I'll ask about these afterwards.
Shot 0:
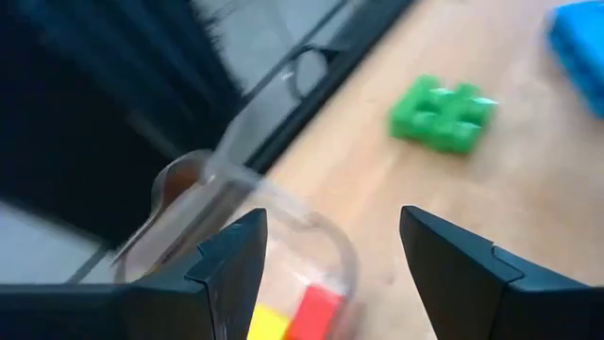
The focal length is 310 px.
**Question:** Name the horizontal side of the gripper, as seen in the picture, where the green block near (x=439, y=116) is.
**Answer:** right

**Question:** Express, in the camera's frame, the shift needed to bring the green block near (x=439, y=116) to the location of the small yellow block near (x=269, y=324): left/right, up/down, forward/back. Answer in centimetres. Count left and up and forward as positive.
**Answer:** (+15.0, -16.2, -5.9)

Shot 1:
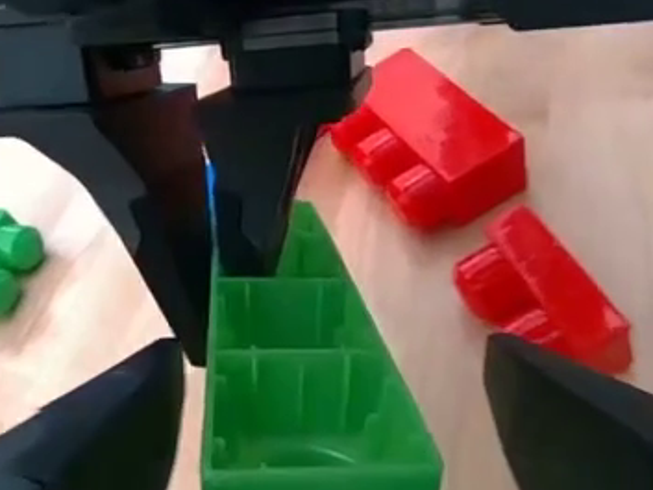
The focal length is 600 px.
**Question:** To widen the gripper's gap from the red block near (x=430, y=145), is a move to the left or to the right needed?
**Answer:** left

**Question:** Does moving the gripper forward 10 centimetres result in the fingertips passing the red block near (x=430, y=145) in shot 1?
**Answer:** no

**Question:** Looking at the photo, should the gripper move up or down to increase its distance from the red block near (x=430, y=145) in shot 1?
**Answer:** down

